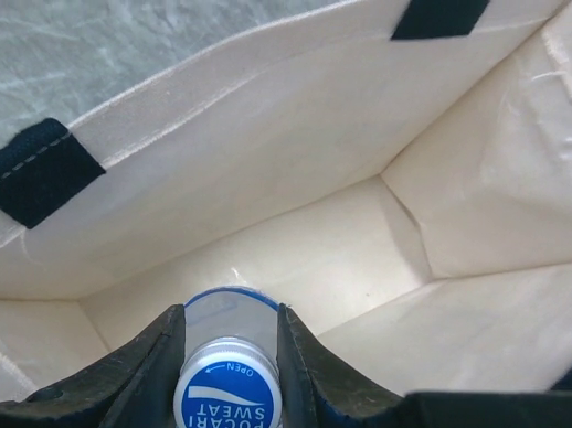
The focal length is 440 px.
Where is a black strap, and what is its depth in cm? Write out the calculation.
Position in the image: (30, 177)
Edges: (11, 140), (61, 206)
Span in pixels = √((61 − 11)² + (206 − 140)²) = 83 px
True span ≈ 3.0 cm
Depth = focal length × true span / span in pixels = 440 × 3.0 / 83 = 15.9 cm
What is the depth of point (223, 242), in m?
0.413
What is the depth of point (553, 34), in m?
0.204
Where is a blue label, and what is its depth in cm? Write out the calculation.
Position in the image: (226, 403)
Edges: (181, 408), (273, 408)
Span in pixels = 273 − 181 = 92 px
True span ≈ 2.3 cm
Depth = focal length × true span / span in pixels = 440 × 2.3 / 92 = 11.0 cm
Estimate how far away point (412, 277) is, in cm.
42.3
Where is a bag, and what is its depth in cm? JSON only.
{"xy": [371, 162], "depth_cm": 36.1}
